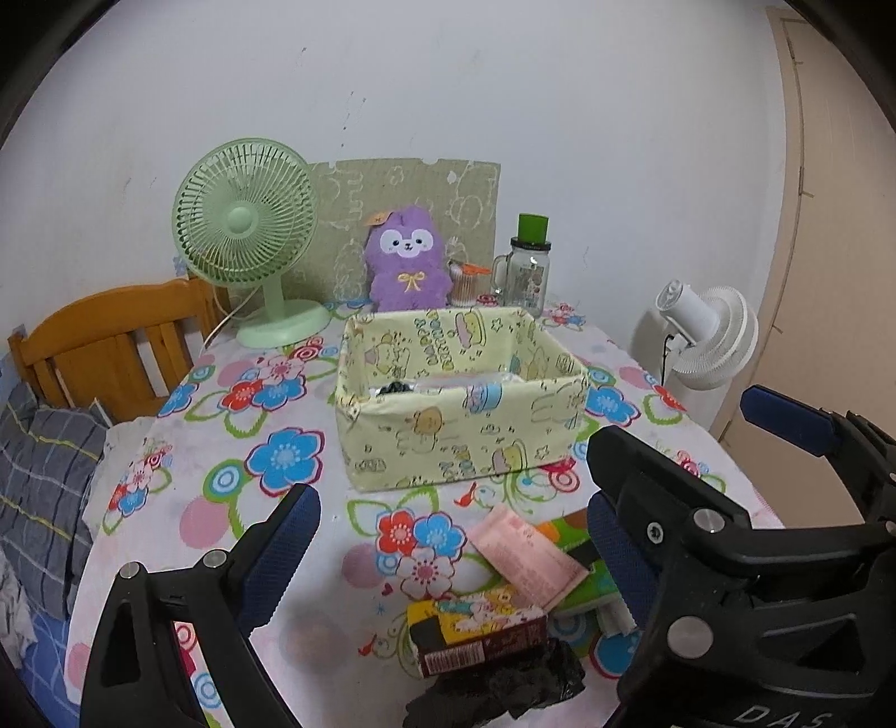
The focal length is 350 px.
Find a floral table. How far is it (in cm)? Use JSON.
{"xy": [235, 437], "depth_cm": 32.4}
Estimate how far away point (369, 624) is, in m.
0.186
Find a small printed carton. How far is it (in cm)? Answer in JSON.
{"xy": [476, 633], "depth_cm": 15.0}
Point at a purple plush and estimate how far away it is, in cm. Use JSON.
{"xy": [408, 266], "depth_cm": 54.1}
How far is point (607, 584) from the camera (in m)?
0.177
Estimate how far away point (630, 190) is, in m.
0.634
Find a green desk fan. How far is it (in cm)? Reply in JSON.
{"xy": [246, 236], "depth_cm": 35.7}
